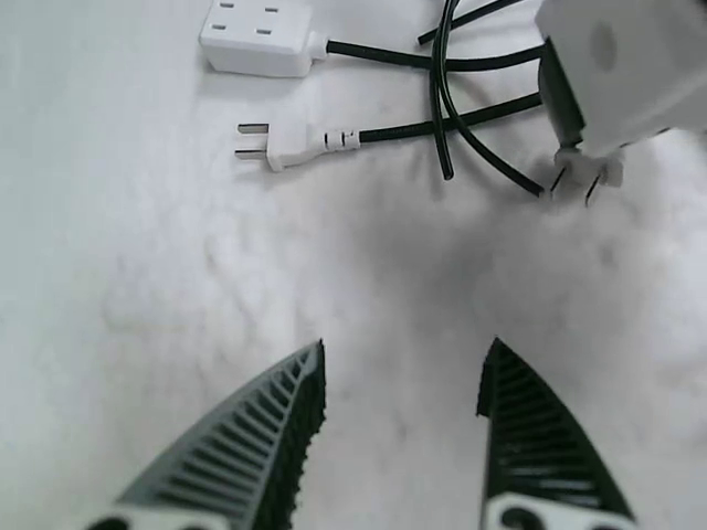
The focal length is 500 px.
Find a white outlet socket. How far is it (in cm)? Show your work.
Location: (255, 25)
Opposite edges: (199, 39), (309, 39)
Apparent size = 309 - 199 = 110 px
Physical size: about 4.9 cm
Depth = focal length * physical size / apparent size = 500 * 4.9 / 110 = 22.3 cm
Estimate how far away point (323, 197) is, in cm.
20.7
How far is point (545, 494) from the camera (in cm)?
8.0
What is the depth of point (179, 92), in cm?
24.2
